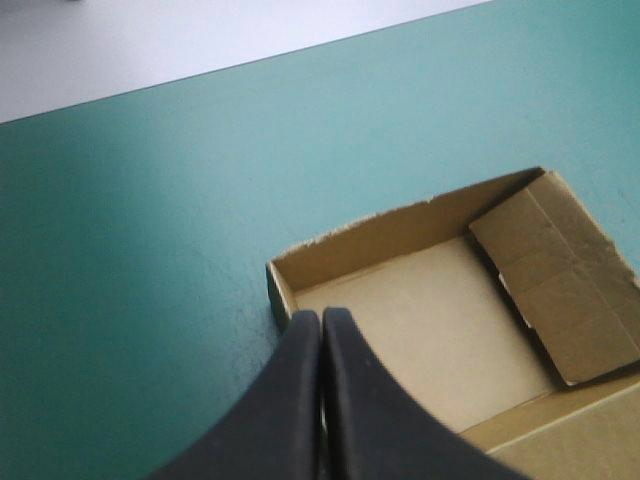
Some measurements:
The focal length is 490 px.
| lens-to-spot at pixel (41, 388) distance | 435 millimetres |
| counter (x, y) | (91, 301) |
